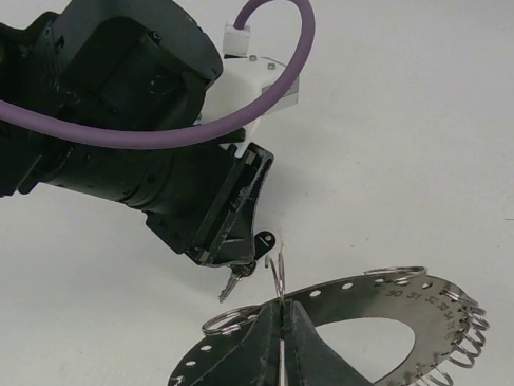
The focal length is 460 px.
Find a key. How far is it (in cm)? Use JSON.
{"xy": [264, 240], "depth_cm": 46.2}
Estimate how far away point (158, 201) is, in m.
0.30
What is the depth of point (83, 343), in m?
0.43
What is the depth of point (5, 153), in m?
0.21
